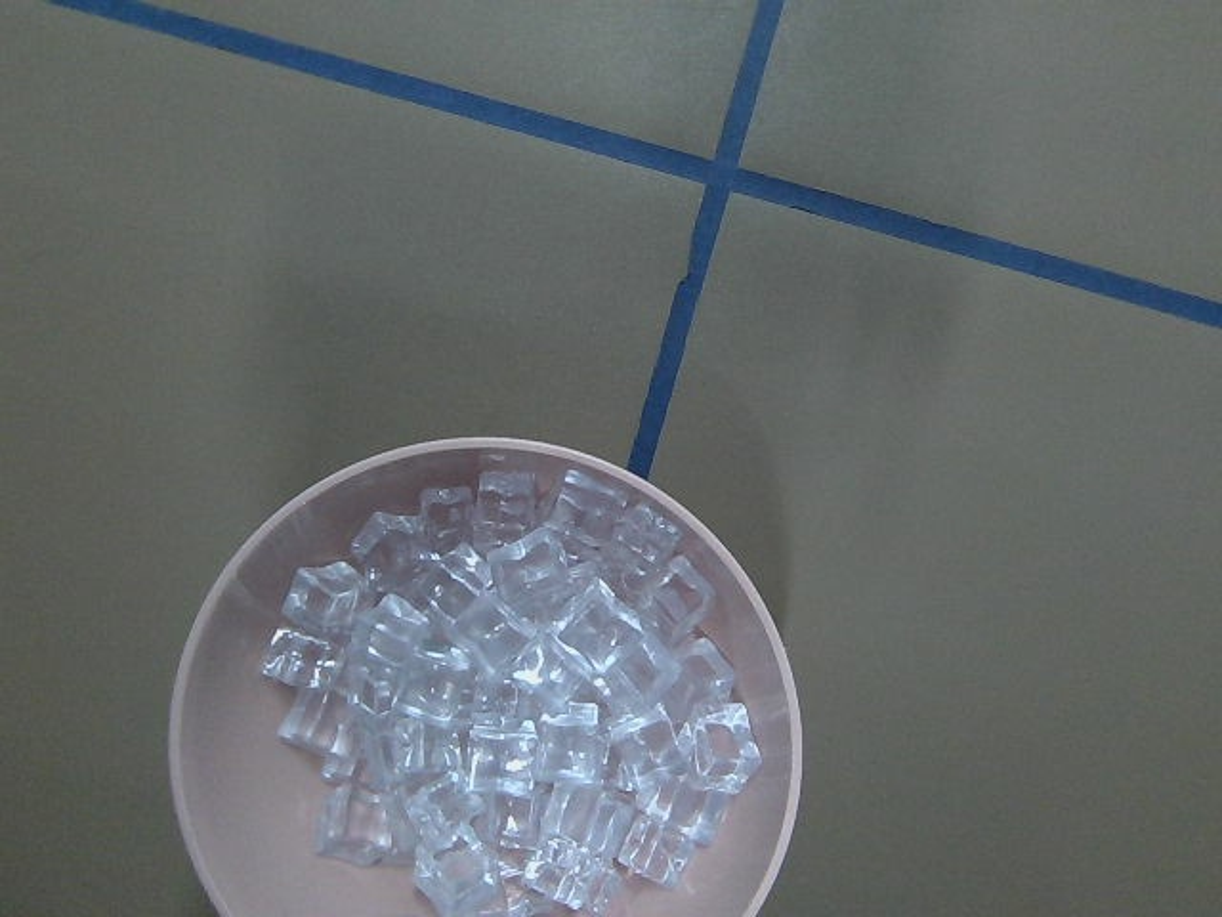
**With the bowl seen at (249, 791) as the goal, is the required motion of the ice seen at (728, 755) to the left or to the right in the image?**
Left.

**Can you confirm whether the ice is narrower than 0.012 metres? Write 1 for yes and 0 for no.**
0

